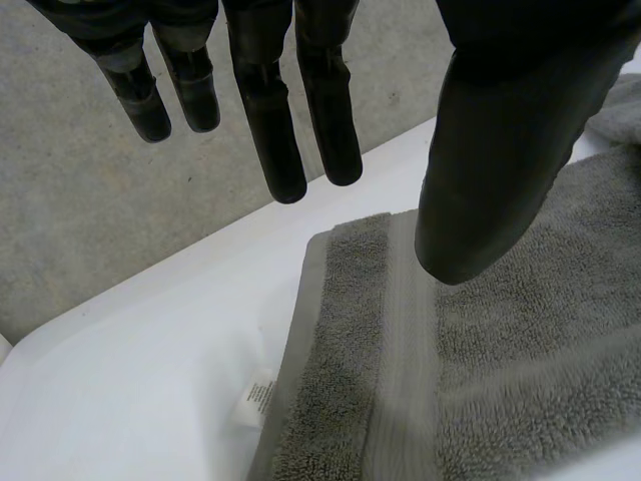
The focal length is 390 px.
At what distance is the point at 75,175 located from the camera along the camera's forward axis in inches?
23.25

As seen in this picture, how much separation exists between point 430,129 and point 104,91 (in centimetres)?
55.5

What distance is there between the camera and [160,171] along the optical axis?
63.7 cm

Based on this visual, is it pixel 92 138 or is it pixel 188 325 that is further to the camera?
pixel 92 138

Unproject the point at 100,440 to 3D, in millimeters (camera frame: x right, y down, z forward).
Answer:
(-173, 154, 304)

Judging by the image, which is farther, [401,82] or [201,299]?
[401,82]

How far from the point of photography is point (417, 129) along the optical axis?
0.782 m

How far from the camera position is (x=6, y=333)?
599mm

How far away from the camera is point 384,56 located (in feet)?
2.448

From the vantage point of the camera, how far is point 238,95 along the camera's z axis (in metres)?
0.655

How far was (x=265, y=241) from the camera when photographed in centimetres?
55.3

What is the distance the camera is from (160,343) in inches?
16.03

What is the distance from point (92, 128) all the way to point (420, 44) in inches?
24.01

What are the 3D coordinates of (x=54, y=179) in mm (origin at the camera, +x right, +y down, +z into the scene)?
(-398, -96, 581)

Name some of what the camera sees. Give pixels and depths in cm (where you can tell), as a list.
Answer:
- towel [481,381]
- table [131,392]: 34.7 cm

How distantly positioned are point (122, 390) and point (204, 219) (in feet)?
1.222

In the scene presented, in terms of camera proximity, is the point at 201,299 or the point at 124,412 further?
the point at 201,299

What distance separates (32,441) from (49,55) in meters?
0.496
